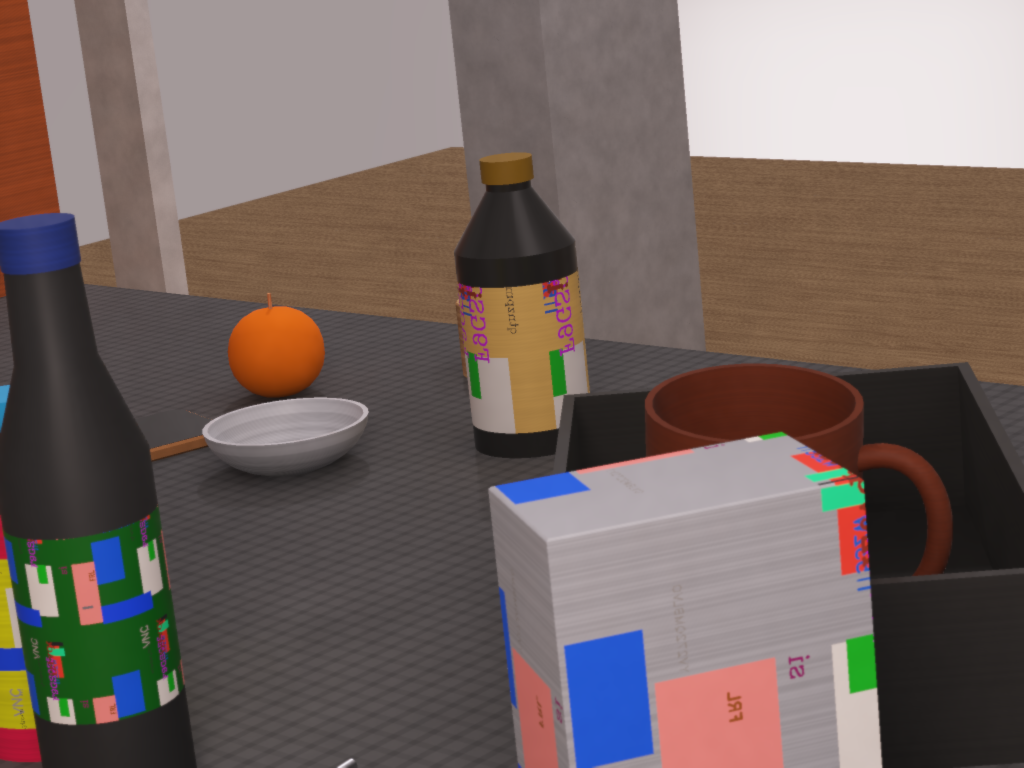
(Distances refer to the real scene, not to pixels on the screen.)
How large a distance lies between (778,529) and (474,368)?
2.042ft

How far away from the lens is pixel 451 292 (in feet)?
17.26

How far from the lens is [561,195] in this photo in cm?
362.6

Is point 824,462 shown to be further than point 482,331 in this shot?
No

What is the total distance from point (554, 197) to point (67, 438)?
281.2 centimetres

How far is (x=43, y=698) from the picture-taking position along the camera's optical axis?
87.1 cm

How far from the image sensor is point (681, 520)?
670 mm

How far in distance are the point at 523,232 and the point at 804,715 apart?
60.3 centimetres

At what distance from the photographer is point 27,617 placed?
2.833 ft

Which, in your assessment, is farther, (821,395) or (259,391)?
(259,391)

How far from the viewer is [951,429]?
1113 millimetres

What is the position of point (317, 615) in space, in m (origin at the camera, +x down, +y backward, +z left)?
(0.110, -1.072, 0.093)

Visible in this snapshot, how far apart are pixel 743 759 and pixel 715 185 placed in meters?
5.63

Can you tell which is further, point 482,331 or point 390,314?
point 390,314

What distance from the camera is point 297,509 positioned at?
1238 mm

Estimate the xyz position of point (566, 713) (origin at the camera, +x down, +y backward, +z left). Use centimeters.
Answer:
(9.8, -67.2, -1.6)

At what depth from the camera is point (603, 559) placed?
0.67 meters

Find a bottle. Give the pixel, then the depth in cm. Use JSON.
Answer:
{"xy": [519, 313], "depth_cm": 126.7}
